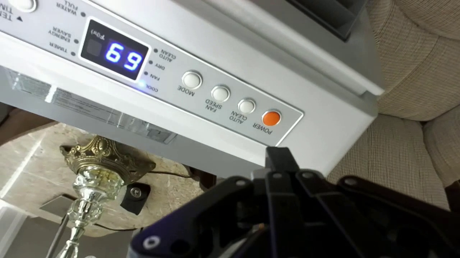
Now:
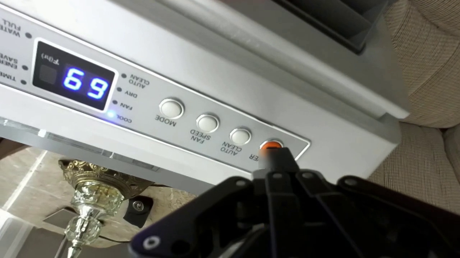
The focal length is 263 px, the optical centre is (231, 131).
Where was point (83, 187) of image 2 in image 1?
[85, 172]
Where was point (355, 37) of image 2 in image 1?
[342, 27]
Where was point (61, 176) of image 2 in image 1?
[62, 162]
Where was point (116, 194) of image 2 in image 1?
[117, 178]
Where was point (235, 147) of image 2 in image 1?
[241, 116]
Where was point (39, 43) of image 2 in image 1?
[91, 21]
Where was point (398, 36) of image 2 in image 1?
[382, 33]
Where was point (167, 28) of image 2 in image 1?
[194, 12]
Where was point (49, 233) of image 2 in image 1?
[44, 221]
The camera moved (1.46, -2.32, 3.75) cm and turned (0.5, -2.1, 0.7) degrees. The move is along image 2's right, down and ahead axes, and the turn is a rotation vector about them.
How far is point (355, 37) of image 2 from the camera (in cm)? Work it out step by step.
In image 1: (342, 27)
Lens distortion: small
Corrected for the turn = (342, 27) rotated by (-0.5, 2.1, -0.7) degrees = (352, 27)
Disparity in y = 27 - 37 = -10 px
Pixels from centre = 27 - 131 = -104 px
Depth = (focal length * move down - pixels from centre * move ahead) / disparity = (263 * (-2.32) - (-104) * 3.75) / (-10) = (-610.16 - (-390)) / (-10) = -220.16 / (-10) = 22.0 cm
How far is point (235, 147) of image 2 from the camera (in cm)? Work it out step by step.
In image 1: (241, 116)
Lens distortion: small
Corrected for the turn = (241, 116) rotated by (-0.5, 2.1, -0.7) degrees = (250, 118)
Disparity in y = 118 - 147 = -29 px
Pixels from centre = 118 - 131 = -13 px
Depth = (focal length * move down - pixels from centre * move ahead) / disparity = (263 * (-2.32) - (-13) * 3.75) / (-29) = (-610.16 - (-48.75)) / (-29) = -561.41 / (-29) = 19.4 cm
